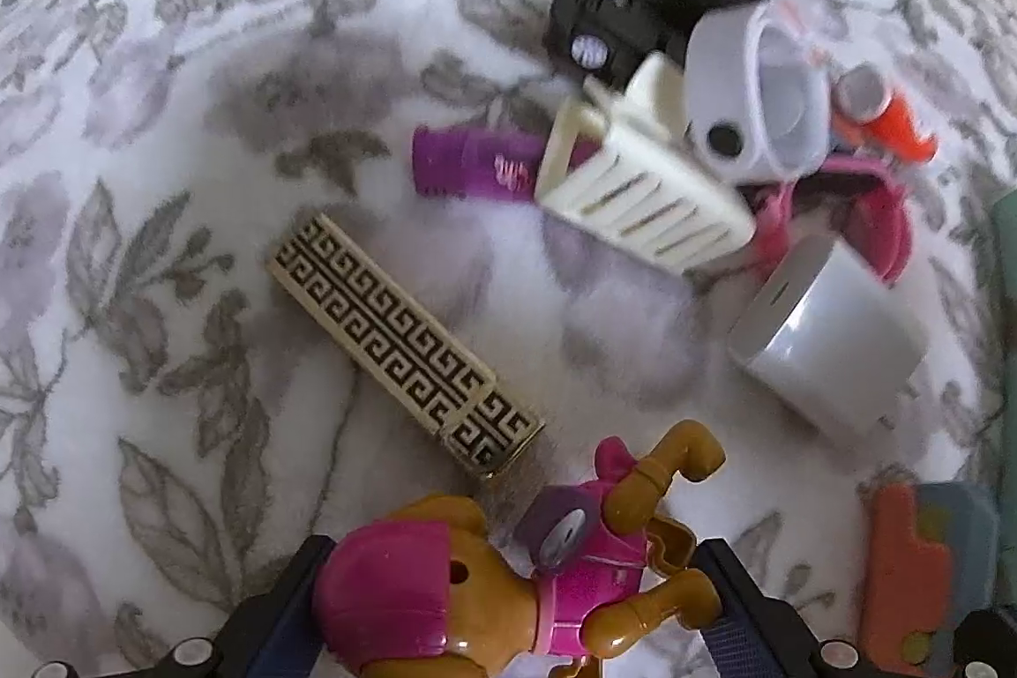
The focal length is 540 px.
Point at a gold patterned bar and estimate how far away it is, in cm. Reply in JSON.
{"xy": [448, 390], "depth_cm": 12.3}
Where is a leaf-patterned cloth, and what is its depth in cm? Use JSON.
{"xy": [208, 40], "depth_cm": 15.2}
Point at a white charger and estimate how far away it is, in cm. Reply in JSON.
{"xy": [826, 334], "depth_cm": 11.6}
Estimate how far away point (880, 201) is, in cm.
14.8
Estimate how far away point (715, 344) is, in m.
0.145
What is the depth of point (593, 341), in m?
0.143
